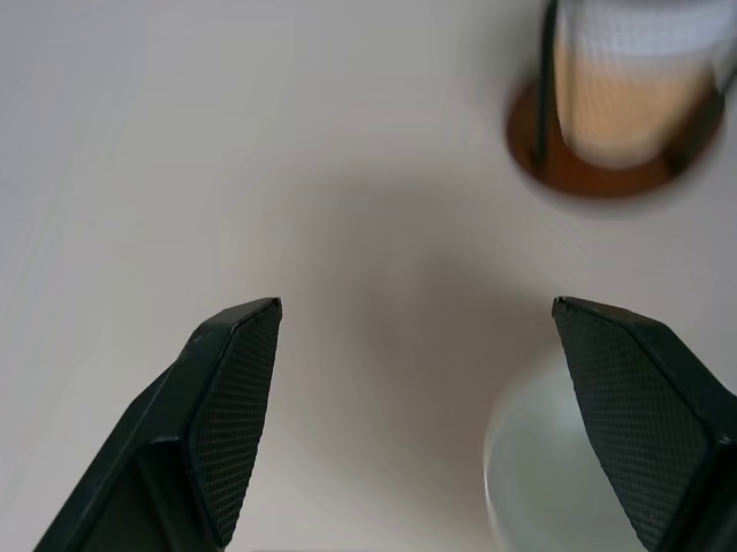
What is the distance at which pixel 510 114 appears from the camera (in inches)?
10.12

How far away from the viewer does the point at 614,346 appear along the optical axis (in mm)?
79

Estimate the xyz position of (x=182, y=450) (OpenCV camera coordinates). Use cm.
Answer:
(-2.4, 2.2, 5.8)

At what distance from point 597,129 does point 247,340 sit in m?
0.206

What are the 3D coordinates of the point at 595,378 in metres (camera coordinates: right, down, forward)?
(0.043, 0.019, 0.086)

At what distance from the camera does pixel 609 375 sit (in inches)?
3.16

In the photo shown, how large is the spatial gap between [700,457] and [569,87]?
0.618 feet

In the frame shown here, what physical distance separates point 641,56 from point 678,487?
6.70 inches

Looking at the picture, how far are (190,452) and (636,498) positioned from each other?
0.069 metres

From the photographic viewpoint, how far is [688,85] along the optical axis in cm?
18.9

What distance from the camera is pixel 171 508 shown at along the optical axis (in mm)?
62

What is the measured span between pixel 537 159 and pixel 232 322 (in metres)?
0.214

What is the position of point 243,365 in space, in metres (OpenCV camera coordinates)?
(-0.021, 0.015, 0.077)

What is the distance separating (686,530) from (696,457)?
0.039ft

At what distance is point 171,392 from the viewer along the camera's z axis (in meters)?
0.065

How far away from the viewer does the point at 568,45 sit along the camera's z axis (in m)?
0.187

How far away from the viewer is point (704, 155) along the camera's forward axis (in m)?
0.221

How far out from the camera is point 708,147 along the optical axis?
8.71 inches
